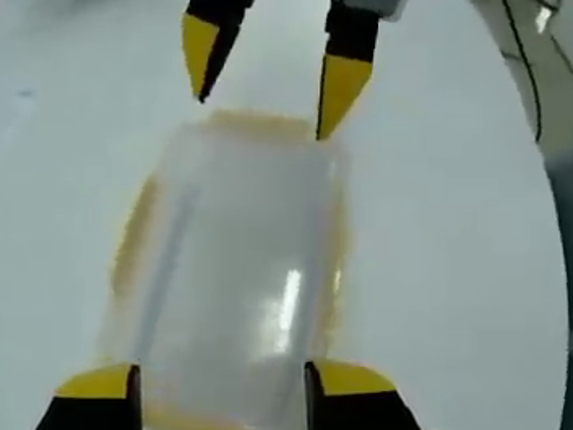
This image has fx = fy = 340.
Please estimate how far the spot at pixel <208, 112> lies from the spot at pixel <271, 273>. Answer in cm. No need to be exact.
Roughly 16 centimetres

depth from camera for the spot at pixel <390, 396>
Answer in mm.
Roughly 81 millimetres

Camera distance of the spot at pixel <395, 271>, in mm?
Roughly 242 millimetres

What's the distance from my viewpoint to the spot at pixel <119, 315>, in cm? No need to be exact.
Roughly 21 centimetres

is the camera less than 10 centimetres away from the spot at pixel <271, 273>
Nope

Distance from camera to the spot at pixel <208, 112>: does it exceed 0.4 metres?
Nope

